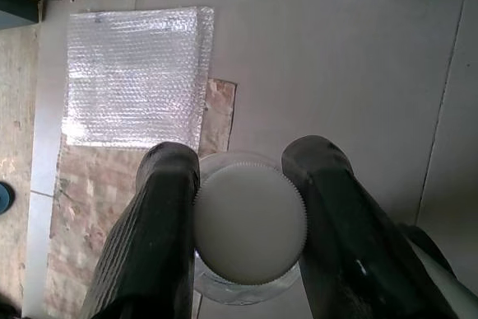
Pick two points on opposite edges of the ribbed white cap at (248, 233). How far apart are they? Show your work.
Actual span ≈ 2.7 cm
Opposite edges: (241, 283), (258, 162)
Apparent span = √((258 - 241)² + (283 - 162)²) = 122 px
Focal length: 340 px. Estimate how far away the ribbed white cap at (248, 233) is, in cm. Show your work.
Depth = focal length × actual span / apparent span = 340 × 2.7 / 122 = 7.5 cm
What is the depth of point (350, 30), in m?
0.593
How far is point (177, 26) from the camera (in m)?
0.678
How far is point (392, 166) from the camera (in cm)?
59.0
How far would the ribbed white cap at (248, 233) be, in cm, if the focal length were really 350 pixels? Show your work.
Depth = focal length × actual span / apparent span = 350 × 2.7 / 122 = 7.7 cm
